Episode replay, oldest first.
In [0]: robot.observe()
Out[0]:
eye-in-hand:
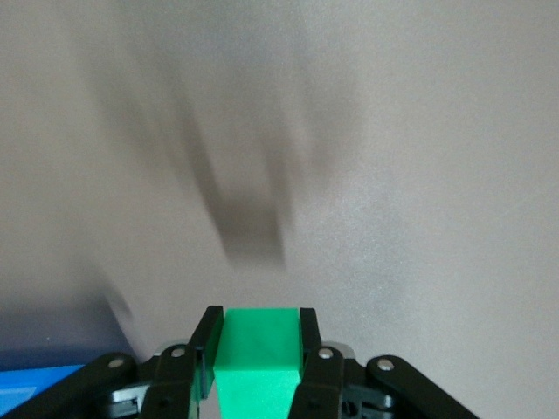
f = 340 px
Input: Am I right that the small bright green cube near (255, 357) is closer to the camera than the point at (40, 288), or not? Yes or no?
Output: yes
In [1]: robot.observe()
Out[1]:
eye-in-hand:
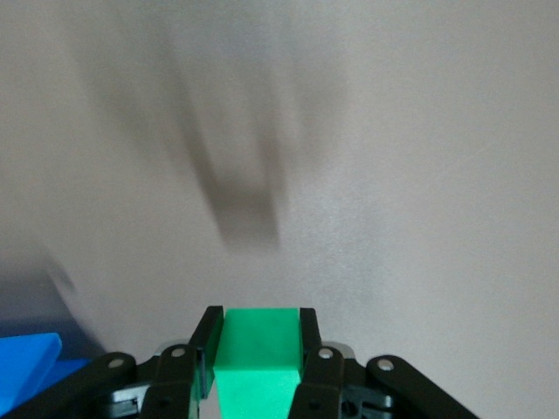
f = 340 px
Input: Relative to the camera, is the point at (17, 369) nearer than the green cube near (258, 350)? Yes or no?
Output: no
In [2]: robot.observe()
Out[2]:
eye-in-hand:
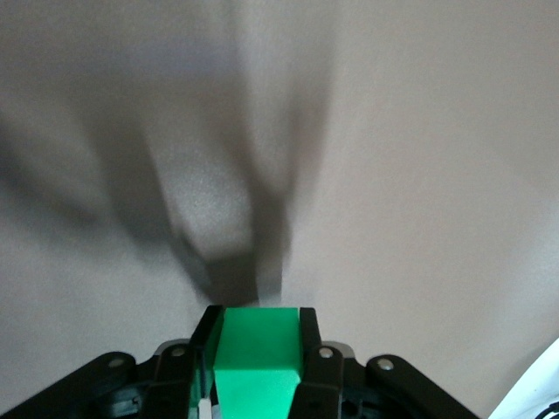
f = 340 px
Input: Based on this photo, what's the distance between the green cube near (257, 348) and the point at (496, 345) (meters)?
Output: 0.268 metres
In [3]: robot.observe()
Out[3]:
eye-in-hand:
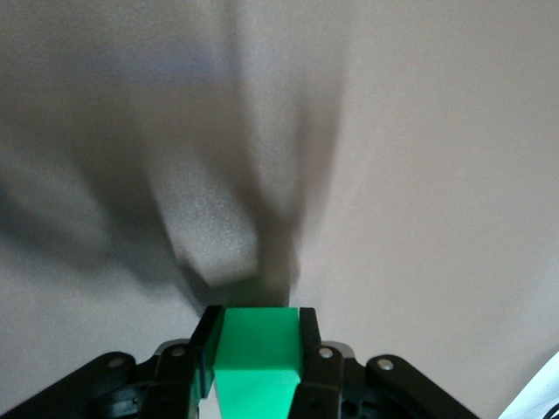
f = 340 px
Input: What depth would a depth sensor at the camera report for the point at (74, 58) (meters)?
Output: 0.083 metres
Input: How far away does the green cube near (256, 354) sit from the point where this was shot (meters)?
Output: 0.135 metres
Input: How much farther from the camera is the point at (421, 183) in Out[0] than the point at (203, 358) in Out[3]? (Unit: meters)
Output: 0.063 metres
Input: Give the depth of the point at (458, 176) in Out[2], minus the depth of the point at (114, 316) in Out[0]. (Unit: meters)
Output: -0.078 metres
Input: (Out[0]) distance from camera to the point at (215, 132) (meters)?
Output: 0.185 metres
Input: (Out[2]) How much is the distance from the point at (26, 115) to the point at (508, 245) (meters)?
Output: 0.252 metres
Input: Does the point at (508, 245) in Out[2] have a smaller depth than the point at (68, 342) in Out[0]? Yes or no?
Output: yes
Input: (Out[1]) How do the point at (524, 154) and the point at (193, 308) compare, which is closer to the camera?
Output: the point at (524, 154)
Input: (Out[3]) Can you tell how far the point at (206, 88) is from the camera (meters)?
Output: 0.096 metres
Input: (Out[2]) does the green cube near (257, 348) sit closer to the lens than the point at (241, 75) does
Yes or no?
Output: no
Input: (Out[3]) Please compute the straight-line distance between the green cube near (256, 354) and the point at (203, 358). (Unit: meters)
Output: 0.022 metres
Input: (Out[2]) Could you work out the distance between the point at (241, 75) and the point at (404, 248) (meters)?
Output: 0.128 metres
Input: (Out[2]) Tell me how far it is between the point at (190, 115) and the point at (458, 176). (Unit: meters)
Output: 0.128 metres
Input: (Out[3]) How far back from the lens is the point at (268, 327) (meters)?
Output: 0.147 metres
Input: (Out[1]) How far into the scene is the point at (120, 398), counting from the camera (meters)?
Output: 0.103 metres
